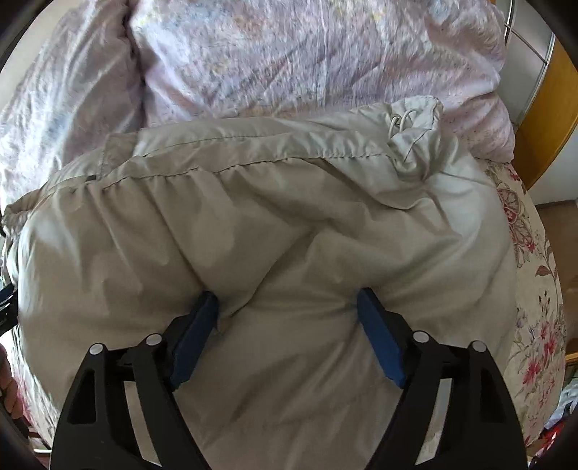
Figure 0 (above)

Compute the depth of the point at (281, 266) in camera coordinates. 0.108 metres
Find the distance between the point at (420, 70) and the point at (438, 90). 0.033 metres
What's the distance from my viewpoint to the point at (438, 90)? 0.161 metres
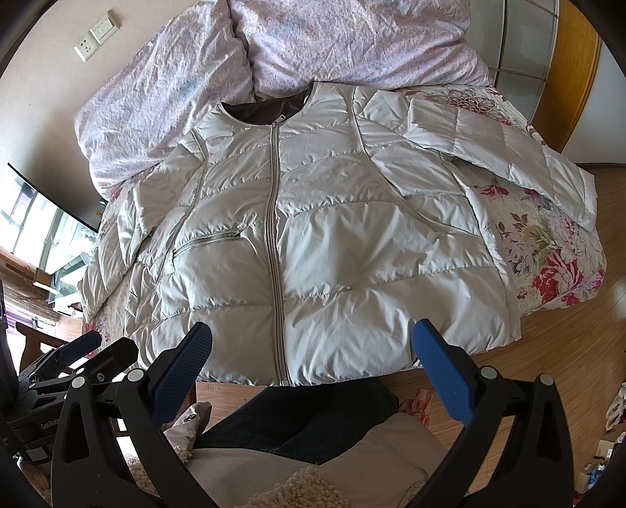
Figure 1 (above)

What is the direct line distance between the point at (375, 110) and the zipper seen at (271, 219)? 0.280 metres
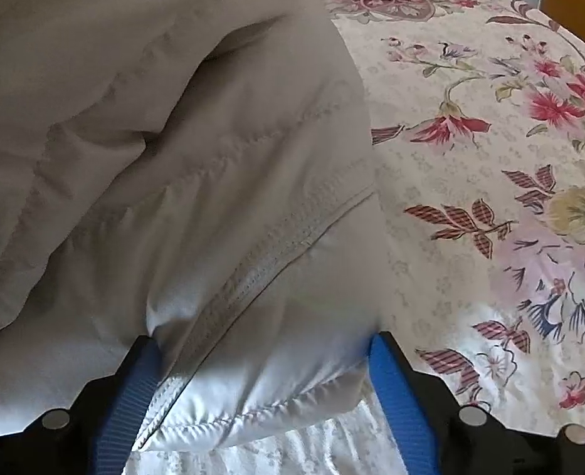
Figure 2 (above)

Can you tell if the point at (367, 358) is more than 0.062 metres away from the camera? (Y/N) Y
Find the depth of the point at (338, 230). 0.118 metres
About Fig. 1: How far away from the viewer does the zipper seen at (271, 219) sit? 0.320 metres
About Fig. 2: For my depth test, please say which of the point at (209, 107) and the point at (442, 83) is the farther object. the point at (442, 83)
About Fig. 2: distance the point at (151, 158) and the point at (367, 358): 0.092 metres
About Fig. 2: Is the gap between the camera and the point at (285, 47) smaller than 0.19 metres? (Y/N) Y
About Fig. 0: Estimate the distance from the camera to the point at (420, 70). 0.149 metres
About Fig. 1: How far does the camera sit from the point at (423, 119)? 0.338 metres
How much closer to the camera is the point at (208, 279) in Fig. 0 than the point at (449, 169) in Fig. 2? 0.093 metres
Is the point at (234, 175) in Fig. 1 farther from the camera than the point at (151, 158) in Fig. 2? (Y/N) Y
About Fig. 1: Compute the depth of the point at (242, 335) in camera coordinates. 0.262 metres
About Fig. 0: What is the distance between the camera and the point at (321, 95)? 0.182 metres
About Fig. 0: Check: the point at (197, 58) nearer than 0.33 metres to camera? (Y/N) Y
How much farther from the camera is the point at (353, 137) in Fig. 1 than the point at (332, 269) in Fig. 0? 0.252 metres
